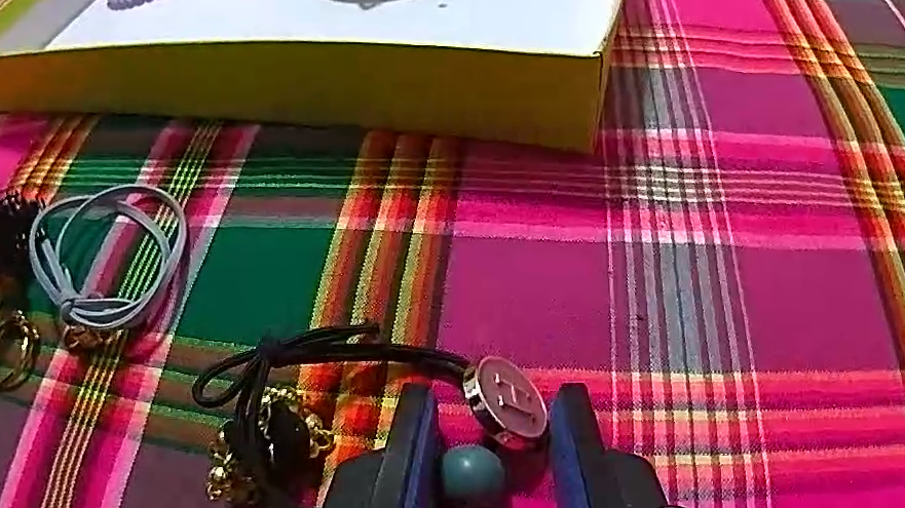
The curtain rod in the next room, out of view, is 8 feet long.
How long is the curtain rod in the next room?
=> The curtain rod is 8 feet long.
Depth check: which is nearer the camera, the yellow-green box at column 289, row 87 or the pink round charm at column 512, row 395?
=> The pink round charm.
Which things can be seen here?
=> Plaid cloth, box, corded bands, round charm, teal ball, gripper jaws
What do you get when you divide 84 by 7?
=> Dividing 84 by 7 gives 12.
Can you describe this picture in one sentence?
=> A gripper reaches toward a round charm on a black cord, with other hair ties or bands and a box lying on a bright plaid cloth.
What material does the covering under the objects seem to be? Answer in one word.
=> Fabric
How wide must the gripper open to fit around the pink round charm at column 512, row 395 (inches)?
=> 0.7 in.
